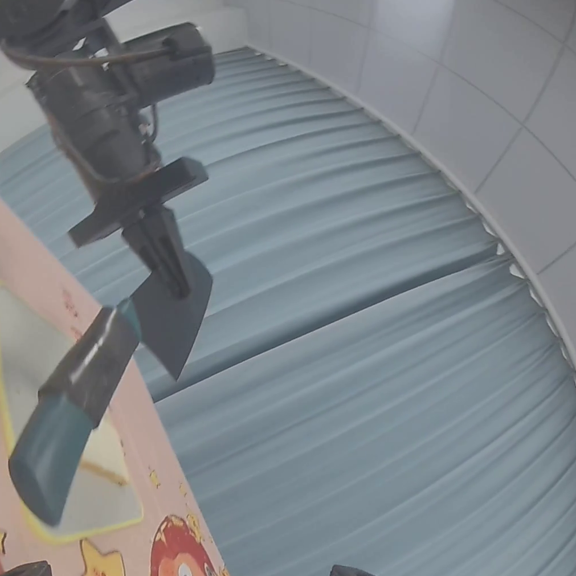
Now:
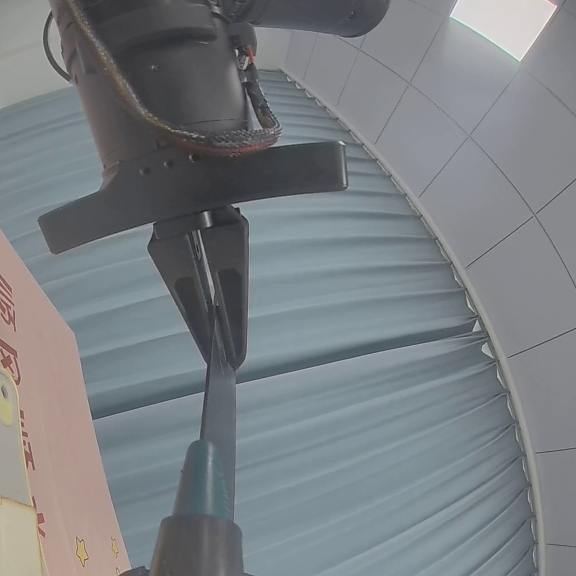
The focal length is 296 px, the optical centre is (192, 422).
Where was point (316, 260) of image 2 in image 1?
[325, 218]
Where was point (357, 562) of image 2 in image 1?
[420, 500]
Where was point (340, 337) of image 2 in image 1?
[364, 286]
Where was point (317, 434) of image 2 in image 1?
[359, 381]
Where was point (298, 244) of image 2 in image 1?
[305, 208]
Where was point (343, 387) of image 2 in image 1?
[376, 333]
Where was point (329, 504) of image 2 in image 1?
[383, 446]
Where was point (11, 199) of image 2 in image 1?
[35, 231]
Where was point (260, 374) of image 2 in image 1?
[298, 333]
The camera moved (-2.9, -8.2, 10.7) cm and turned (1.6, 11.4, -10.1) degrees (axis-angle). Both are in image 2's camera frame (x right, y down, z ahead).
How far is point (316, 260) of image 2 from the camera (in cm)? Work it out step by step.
In image 1: (325, 218)
Lens distortion: too large to triangulate
Estimated depth ≈ 127.3 cm
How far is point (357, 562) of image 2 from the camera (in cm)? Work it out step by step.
In image 1: (420, 500)
Lens distortion: too large to triangulate
Estimated depth ≈ 105.8 cm
